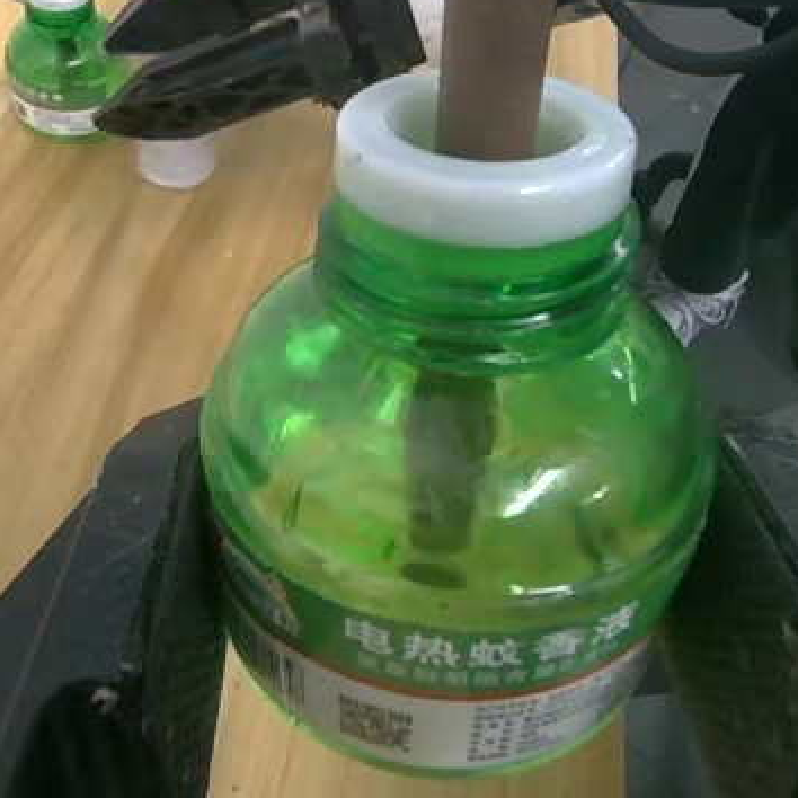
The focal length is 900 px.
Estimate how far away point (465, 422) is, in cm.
6.4
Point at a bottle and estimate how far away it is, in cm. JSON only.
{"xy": [460, 438], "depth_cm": 6.4}
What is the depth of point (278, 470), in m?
0.068
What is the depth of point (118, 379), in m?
0.262
